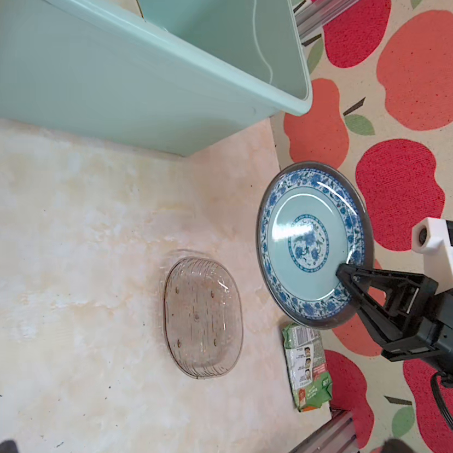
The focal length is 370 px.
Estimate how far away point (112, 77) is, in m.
0.319
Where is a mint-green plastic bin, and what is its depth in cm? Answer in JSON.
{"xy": [163, 81], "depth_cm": 33.4}
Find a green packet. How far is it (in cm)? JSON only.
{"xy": [302, 341], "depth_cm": 62.8}
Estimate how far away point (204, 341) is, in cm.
49.2
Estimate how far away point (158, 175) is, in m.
0.502
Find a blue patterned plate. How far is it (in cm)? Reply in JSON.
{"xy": [313, 222], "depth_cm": 36.8}
